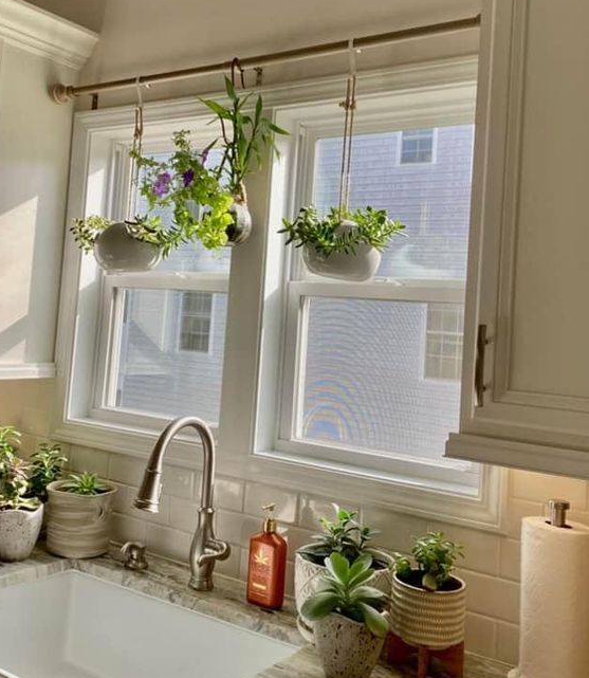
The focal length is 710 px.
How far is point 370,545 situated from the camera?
1631mm

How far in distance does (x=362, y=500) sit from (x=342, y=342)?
0.42 metres

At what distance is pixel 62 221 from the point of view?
2.23m

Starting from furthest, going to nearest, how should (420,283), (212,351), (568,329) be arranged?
(212,351)
(420,283)
(568,329)

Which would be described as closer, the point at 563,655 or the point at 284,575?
the point at 563,655

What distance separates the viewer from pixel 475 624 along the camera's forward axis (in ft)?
4.95

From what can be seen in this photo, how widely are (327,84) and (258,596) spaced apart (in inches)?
49.2

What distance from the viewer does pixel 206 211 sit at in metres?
1.79

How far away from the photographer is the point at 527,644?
1.32m

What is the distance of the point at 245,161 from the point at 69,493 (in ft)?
3.29

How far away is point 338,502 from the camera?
1.69 metres

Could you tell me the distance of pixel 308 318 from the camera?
1.90m

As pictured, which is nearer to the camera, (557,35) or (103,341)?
(557,35)

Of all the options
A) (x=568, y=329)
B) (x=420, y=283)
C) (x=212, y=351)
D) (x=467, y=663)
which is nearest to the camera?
(x=568, y=329)

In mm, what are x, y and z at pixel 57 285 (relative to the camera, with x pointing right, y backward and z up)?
(-755, -2222, 172)

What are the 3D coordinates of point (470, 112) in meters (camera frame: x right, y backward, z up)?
(0.41, -1.69, 0.53)

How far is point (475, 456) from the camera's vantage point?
1179 millimetres

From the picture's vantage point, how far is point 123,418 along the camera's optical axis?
2.18 m

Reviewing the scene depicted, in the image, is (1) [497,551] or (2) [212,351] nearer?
(1) [497,551]

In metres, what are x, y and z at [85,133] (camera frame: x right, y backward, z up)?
(-0.66, -2.21, 0.65)

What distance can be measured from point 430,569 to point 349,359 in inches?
23.9

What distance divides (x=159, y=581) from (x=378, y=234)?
1.01m

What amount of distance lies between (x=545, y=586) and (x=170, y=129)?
1.58 metres
